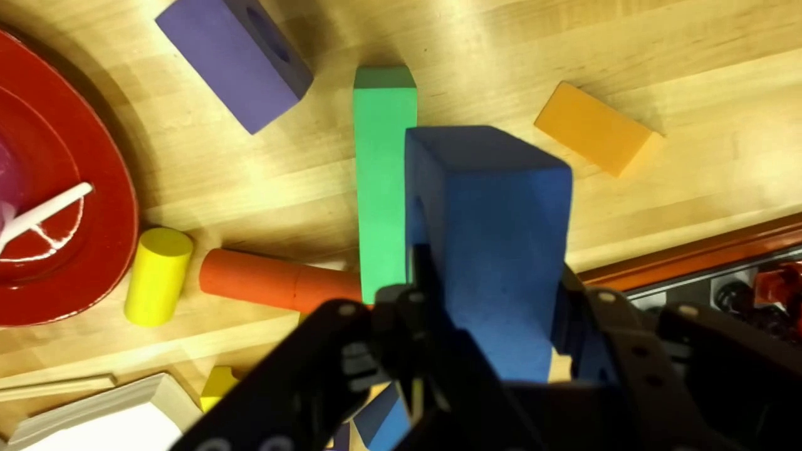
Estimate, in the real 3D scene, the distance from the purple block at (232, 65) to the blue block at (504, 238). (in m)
Around 0.190 m.
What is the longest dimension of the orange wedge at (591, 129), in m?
Around 0.082 m.
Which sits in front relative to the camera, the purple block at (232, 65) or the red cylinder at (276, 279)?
The purple block.
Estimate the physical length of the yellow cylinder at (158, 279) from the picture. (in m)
Around 0.082 m.
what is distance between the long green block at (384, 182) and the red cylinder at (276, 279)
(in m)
Around 0.131 m.
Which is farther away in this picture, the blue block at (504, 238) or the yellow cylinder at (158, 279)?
The yellow cylinder.
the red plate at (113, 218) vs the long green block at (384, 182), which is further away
The red plate.
